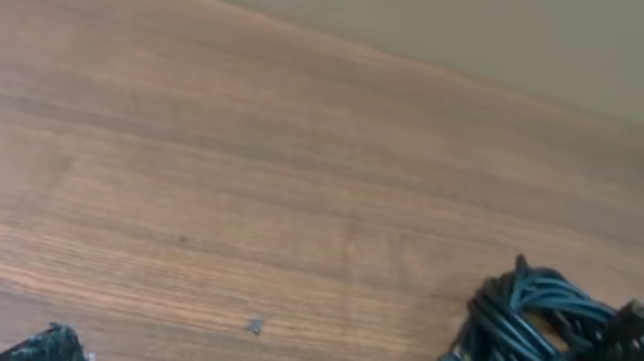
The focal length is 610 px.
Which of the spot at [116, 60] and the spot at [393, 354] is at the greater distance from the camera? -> My answer is the spot at [116, 60].
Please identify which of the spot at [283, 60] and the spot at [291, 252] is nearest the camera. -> The nearer one is the spot at [291, 252].
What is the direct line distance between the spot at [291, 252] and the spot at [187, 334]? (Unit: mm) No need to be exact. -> roughly 80 millimetres
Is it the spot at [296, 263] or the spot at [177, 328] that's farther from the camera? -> The spot at [296, 263], by depth.
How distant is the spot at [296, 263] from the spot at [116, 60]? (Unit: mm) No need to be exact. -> Straight line: 214 millimetres.
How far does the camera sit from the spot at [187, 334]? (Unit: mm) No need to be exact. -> I'd estimate 286 millimetres.
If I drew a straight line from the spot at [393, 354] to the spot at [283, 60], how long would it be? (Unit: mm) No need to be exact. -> About 297 millimetres apart.
